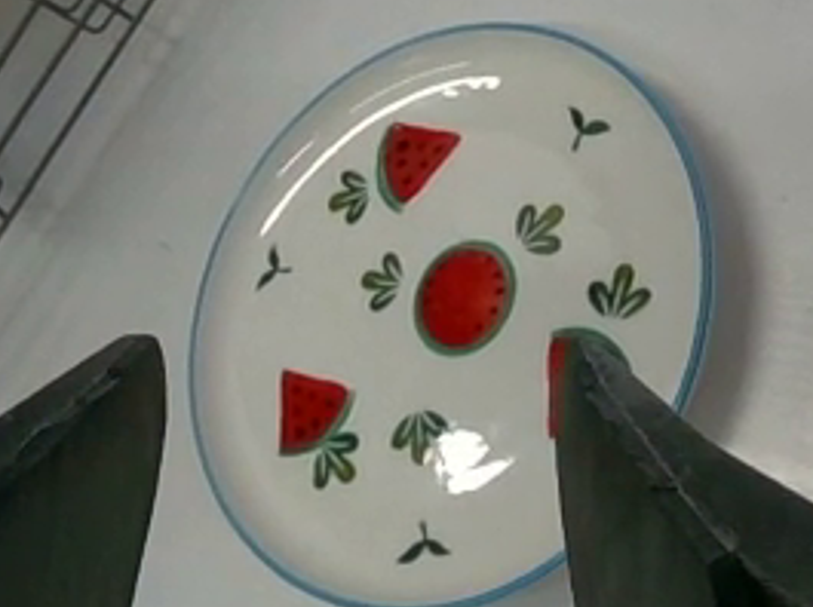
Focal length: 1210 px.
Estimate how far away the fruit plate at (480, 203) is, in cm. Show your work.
True size: about 20.5 cm
Edge pixels: (258, 557), (630, 74)
Apparent size = sqrt((630 - 258)^2 + (557 - 74)^2) = 610 px
Depth = focal length * true size / apparent size = 1210 * 20.5 / 610 = 40.7 cm
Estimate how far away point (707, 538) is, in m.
0.085
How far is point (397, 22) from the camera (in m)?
0.487
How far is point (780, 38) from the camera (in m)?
0.387
